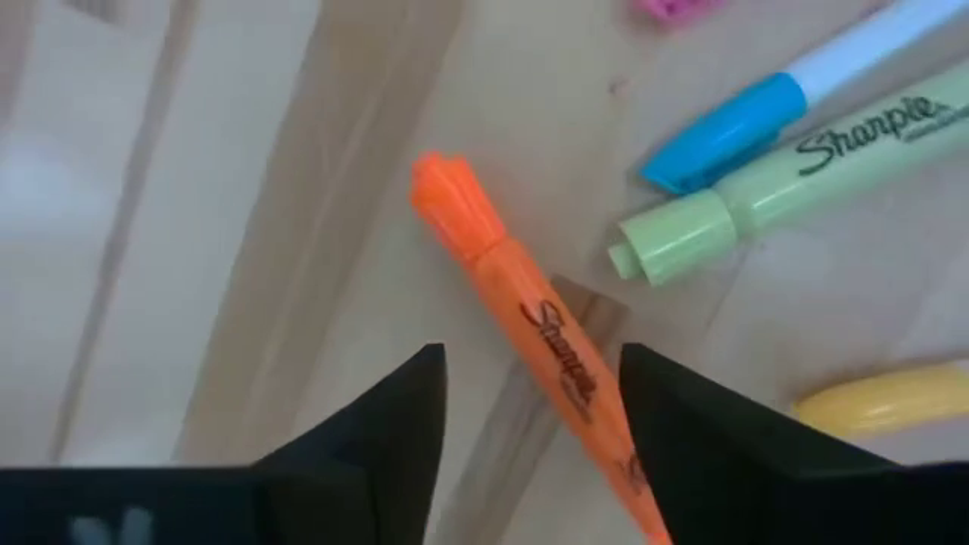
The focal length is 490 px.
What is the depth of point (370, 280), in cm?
13.9
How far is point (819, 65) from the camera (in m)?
0.11
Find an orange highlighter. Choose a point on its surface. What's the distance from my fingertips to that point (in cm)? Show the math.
Where the fingertips would meet: at (534, 357), depth ≈ 10.9 cm
Orange highlighter: at (542, 330), depth ≈ 10.9 cm
Ahead = object depth − fingertip depth = 10.9 − 10.9 = 0.0 cm
Right of the fingertips ≈ 0.2 cm
Down from the fingertips ≈ -0.6 cm
Total distance = √(ahead² + right² + down²) = √(0.0² + 0.2² + (-0.6)²) = 0.6 cm
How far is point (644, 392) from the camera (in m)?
0.09
